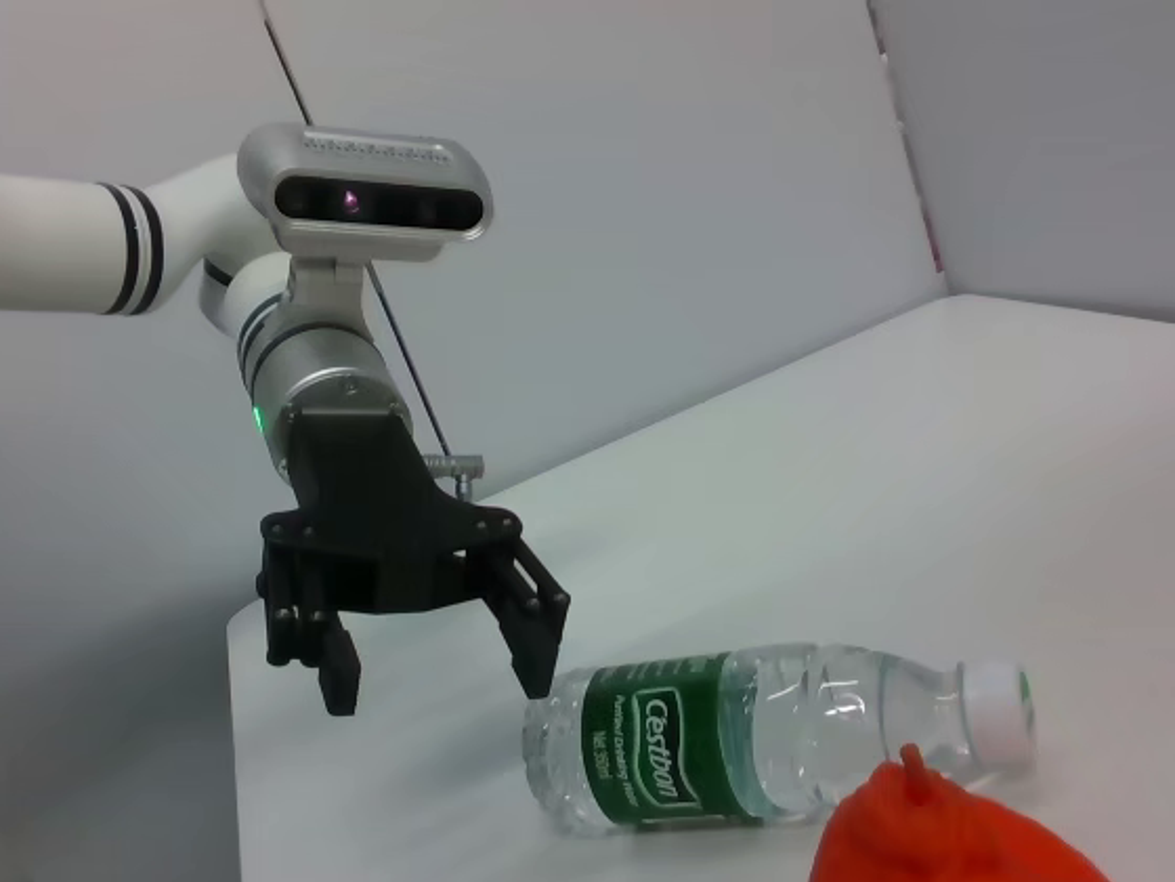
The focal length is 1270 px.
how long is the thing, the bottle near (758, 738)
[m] The actual length of the bottle near (758, 738) is close to 0.177 metres.
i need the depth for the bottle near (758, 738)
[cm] The bottle near (758, 738) sits 43.3 centimetres from the camera.
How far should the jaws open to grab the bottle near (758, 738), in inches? The true width of the bottle near (758, 738) is 2.4 inches.
